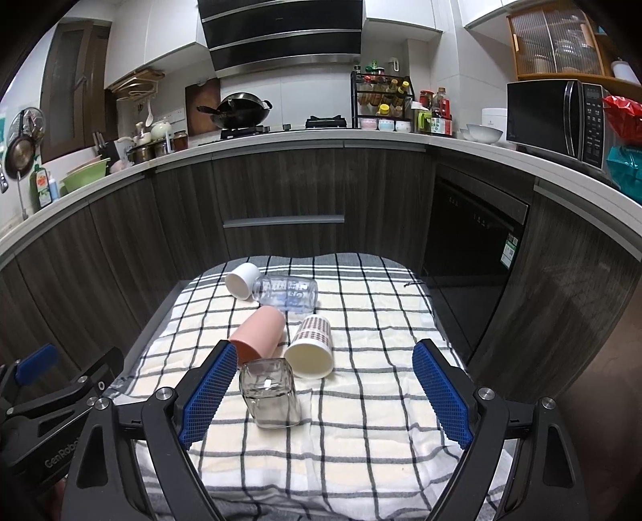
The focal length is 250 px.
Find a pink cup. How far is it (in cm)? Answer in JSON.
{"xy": [257, 335], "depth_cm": 34.9}
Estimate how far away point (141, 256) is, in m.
0.946
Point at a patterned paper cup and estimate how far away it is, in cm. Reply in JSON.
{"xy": [311, 347], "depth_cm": 32.7}
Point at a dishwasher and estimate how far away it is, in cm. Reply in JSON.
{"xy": [474, 241], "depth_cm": 67.2}
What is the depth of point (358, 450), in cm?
25.2
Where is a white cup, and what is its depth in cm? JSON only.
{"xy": [242, 279], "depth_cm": 49.1}
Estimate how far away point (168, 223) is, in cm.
110.0
